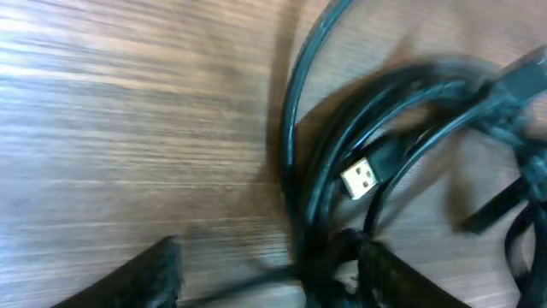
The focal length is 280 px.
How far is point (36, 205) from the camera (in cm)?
8.5
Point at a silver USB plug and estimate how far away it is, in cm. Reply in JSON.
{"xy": [360, 178], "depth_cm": 11.3}
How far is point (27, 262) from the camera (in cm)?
8.8
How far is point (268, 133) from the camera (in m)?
0.109
